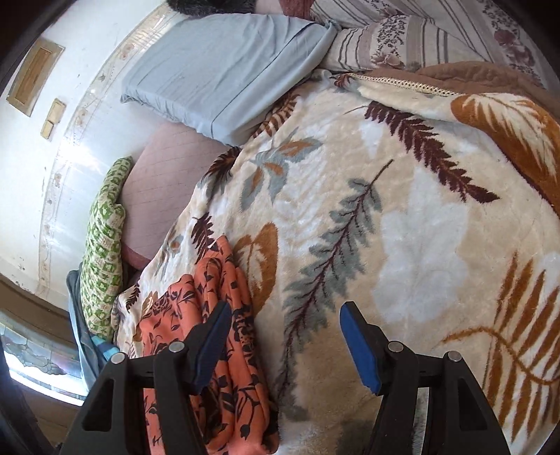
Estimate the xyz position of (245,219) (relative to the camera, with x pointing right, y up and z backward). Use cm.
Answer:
(-5.7, 4.0, -31.7)

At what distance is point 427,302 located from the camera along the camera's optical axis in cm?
11.5

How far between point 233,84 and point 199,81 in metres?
0.082

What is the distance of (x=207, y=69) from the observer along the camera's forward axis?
30.7cm

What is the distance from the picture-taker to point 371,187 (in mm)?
197

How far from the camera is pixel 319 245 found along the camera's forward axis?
21.4 cm

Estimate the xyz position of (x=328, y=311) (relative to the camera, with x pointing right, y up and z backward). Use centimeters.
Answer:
(3.8, -5.6, -17.7)

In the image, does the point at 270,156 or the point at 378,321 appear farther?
the point at 270,156

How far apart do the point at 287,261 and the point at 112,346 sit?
0.739 metres

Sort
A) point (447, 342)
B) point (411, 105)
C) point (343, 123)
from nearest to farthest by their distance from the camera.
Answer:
point (447, 342) → point (411, 105) → point (343, 123)

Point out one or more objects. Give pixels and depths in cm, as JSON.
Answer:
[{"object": "blanket", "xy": [402, 209], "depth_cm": 16.4}, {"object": "cloth", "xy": [239, 364], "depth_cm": 16.5}]

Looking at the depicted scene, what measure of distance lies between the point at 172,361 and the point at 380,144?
26.2 cm

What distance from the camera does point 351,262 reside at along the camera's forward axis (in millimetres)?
181

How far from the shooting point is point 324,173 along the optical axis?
246 millimetres

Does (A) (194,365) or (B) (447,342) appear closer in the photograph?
(A) (194,365)

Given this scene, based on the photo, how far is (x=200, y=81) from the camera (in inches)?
12.24

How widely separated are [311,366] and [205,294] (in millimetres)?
144

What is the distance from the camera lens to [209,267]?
250 mm
